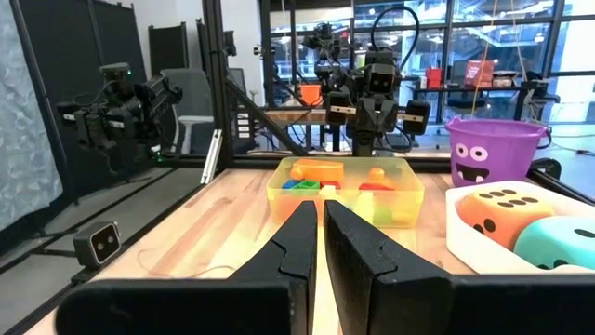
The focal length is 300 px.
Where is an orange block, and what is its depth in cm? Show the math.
Location: (317, 170)
Edge pixels: (292, 168), (343, 172)
Span in pixels = sqrt((343 - 292)^2 + (172 - 168)^2) = 51 px
Actual span: about 10.1 cm
Distance from the camera = focal length * actual span / span in pixels = 300 * 10.1 / 51 = 59.4 cm
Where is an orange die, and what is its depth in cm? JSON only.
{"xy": [498, 210], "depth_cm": 35.9}
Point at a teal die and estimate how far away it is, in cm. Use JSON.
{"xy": [554, 245], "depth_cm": 29.0}
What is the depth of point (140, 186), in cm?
315.9
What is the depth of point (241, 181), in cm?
71.4
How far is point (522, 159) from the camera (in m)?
0.520
